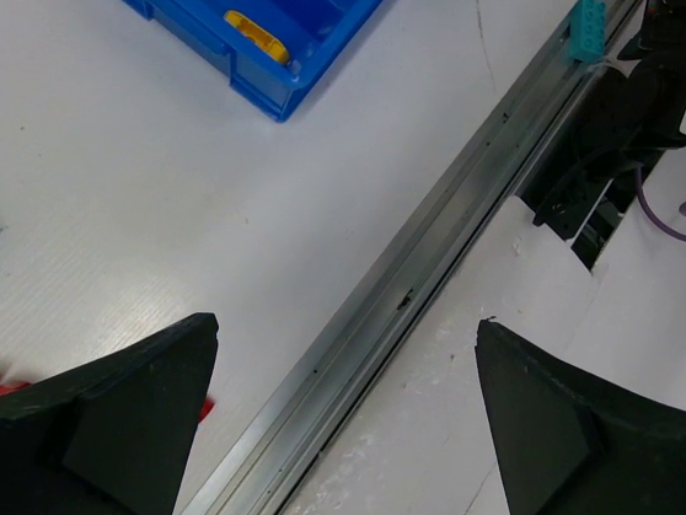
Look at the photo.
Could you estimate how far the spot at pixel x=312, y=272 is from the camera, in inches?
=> 16.7 in
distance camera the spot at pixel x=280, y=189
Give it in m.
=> 0.424 m
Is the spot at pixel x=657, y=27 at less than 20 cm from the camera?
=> No
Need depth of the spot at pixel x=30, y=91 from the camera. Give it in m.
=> 0.380 m
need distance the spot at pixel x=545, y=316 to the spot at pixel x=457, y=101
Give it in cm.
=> 23.4 cm
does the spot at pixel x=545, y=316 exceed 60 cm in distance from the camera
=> No
